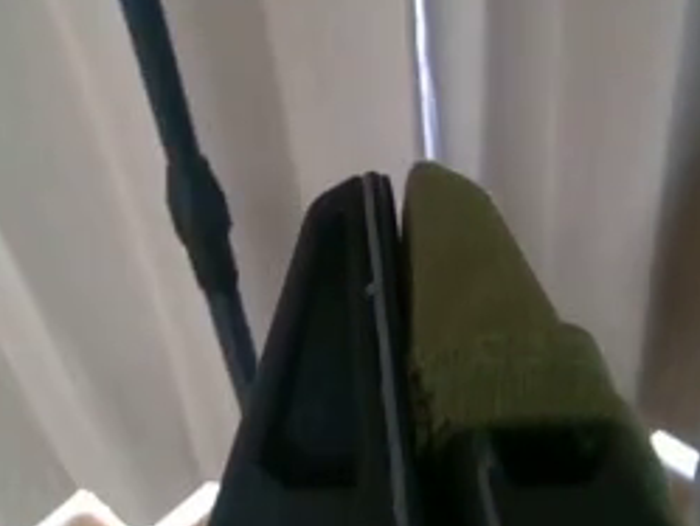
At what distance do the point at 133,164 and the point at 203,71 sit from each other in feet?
0.462

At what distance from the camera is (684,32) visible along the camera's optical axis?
73.2 cm

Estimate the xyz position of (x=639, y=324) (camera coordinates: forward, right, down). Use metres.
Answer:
(1.006, 0.312, 0.066)

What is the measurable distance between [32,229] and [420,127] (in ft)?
1.252

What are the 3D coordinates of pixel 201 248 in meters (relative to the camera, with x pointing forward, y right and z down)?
(0.569, -0.093, -0.009)

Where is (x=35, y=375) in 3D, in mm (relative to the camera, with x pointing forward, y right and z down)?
(1081, -373, 133)

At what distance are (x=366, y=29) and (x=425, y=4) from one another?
5.0cm

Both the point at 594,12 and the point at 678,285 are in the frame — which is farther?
the point at 678,285

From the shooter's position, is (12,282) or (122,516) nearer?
(12,282)

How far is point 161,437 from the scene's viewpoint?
1.181m

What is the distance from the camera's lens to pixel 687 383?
107.1 cm

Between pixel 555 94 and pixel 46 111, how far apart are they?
0.447 meters

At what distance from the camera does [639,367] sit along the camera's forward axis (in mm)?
1066

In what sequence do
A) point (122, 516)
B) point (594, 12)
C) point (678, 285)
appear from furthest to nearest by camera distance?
point (122, 516) → point (678, 285) → point (594, 12)

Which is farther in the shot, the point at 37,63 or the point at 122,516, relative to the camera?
the point at 122,516

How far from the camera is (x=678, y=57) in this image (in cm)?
74.8

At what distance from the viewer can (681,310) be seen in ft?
3.208

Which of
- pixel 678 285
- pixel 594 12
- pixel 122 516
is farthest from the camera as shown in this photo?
pixel 122 516

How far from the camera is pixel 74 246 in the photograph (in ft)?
2.969

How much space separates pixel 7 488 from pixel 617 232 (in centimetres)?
87.4

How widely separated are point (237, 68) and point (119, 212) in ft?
0.739

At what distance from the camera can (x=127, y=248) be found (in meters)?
0.936

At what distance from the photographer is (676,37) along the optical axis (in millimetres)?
734
